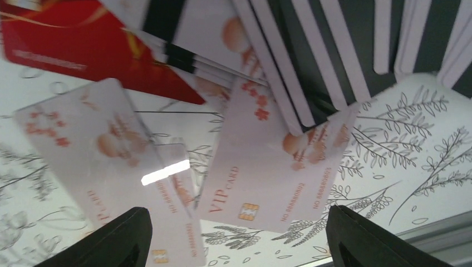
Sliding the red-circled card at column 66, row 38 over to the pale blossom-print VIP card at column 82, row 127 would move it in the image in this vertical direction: down.
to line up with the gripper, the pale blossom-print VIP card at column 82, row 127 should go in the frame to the right.
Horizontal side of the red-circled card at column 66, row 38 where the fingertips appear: right
